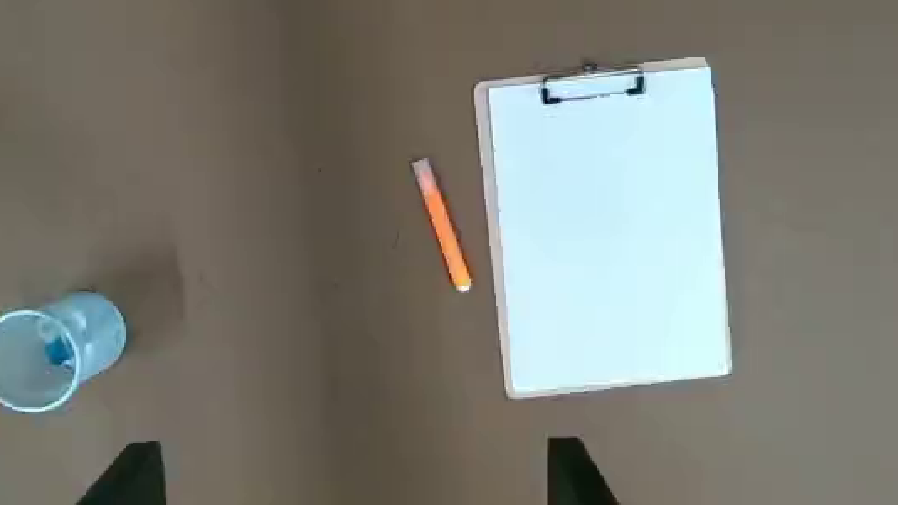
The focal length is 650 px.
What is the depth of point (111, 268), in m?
0.641
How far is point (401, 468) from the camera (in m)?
0.649
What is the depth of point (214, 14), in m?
0.618
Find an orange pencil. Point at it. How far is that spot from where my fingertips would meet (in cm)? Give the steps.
Where the fingertips would meet: pixel (361, 443), depth ≈ 15.6 cm
Orange pencil: pixel (422, 170), depth ≈ 62.2 cm
Ahead = object depth − fingertip depth = 62.2 − 15.6 = 46.6 cm
Right of the fingertips ≈ 3.3 cm
Down from the fingertips ≈ -9.7 cm
Total distance = √(ahead² + right² + down²) = √(46.6² + 3.3² + (-9.7)²) = 47.7 cm
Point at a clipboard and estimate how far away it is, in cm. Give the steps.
Location: (599, 157)
Opposite edges: (590, 64), (624, 385)
Apparent size = √((624 − 590)² + (385 − 64)²) = 323 px
Real size ≈ 31.3 cm
Distance from the camera = focal length × real size ÷ apparent size = 650 × 31.3 ÷ 323 = 63.0 cm
